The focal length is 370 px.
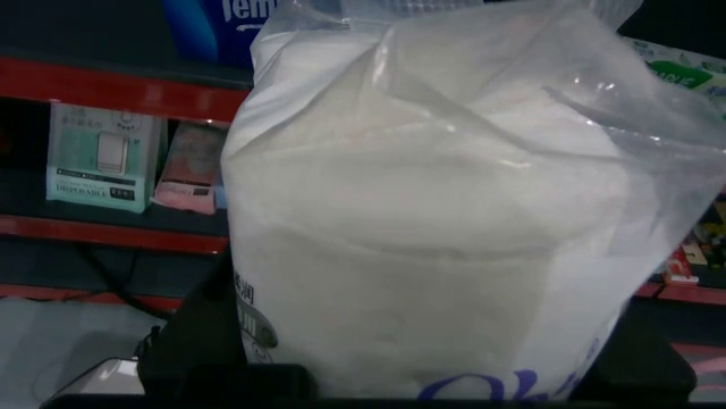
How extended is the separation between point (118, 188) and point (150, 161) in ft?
0.251

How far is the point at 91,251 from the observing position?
1043 millimetres

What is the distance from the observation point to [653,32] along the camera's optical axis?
0.478m

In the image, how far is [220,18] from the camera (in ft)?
1.118

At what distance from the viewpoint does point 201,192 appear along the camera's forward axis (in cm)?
72.9

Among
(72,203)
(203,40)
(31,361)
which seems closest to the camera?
(203,40)

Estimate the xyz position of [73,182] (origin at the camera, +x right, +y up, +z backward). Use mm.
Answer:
(-539, 45, -699)

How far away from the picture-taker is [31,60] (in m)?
0.360

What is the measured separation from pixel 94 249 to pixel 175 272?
22.5cm

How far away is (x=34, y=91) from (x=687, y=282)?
1.318m

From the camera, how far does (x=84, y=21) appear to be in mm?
389

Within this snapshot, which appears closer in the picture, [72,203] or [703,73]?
[703,73]

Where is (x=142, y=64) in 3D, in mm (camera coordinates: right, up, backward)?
(-217, 143, -372)

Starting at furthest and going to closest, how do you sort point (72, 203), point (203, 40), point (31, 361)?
point (31, 361) > point (72, 203) > point (203, 40)

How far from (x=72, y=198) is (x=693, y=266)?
4.796ft

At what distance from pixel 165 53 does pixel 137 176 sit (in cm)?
39.7

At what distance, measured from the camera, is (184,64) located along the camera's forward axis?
380 millimetres

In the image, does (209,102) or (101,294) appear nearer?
(209,102)

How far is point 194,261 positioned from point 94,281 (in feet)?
0.835

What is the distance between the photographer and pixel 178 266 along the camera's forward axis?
1.116 meters

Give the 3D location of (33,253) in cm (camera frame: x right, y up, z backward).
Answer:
(-88.7, -13.0, -101.4)

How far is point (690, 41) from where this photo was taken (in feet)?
1.570
